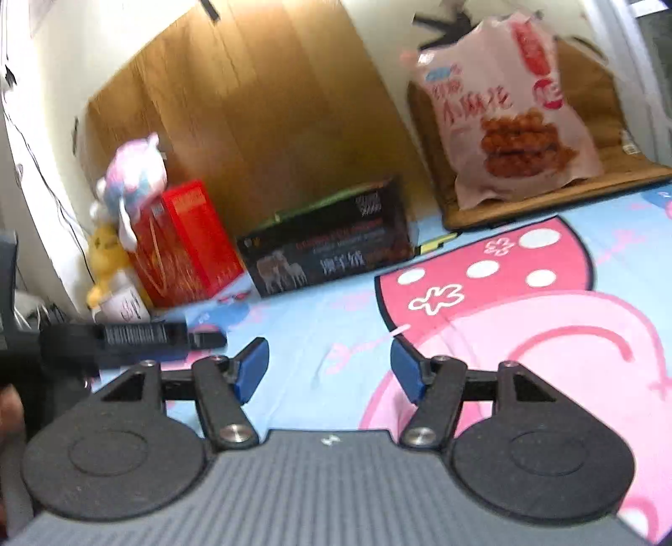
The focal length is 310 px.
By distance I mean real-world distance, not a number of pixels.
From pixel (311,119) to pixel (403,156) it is fifteen centimetres.
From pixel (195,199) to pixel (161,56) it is thirty-three centimetres.
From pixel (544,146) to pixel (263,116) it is forty-two centimetres.
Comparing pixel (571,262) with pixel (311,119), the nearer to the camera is pixel (571,262).
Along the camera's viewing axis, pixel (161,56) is forty-five centimetres out.
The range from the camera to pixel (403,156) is forty-five centimetres.
